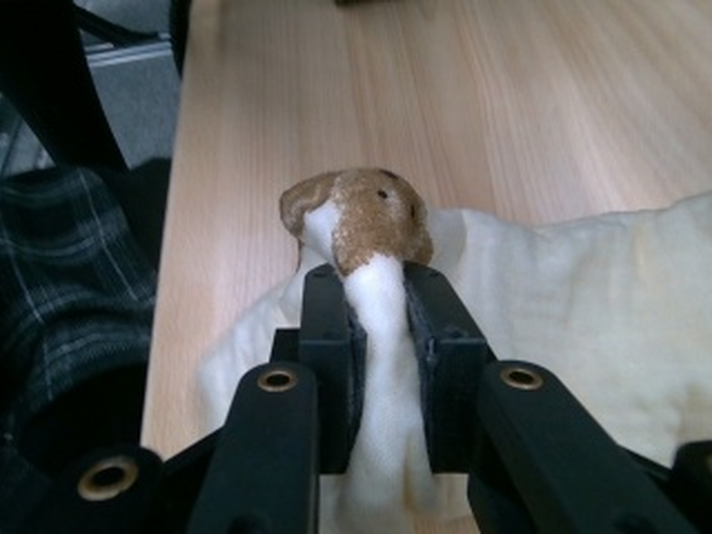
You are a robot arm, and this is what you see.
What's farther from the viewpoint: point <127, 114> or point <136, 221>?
Point <127, 114>.
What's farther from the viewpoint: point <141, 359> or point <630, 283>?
Point <141, 359>.
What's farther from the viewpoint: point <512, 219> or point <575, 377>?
Point <512, 219>.
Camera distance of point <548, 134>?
0.197 m.
